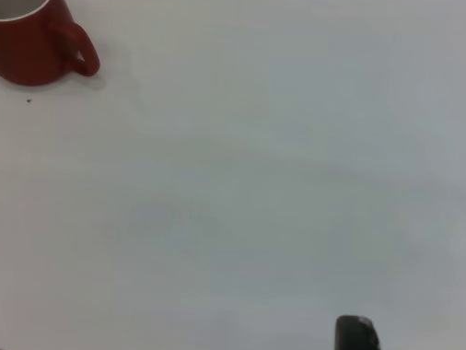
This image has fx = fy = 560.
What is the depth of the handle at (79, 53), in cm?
56.0
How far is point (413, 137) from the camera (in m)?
0.58
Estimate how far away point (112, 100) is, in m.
0.58
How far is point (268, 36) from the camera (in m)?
0.63
